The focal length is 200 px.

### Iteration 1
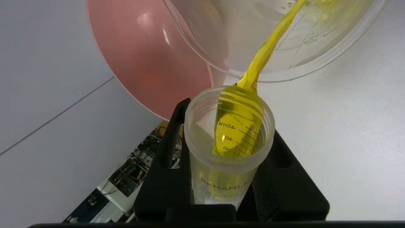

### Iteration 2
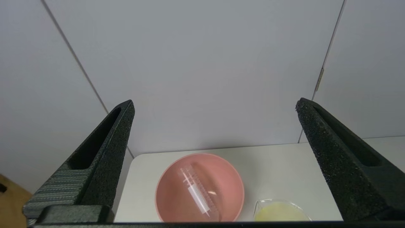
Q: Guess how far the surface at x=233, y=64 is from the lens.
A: 32.7 centimeters
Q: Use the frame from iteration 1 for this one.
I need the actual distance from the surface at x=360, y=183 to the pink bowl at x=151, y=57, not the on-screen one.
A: 28.8 centimeters
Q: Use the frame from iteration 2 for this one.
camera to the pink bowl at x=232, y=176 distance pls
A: 37.0 centimeters
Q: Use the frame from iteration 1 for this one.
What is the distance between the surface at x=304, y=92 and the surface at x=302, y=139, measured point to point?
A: 6.7 centimeters
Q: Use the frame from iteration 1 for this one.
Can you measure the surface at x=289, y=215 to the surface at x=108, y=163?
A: 59.8 centimeters
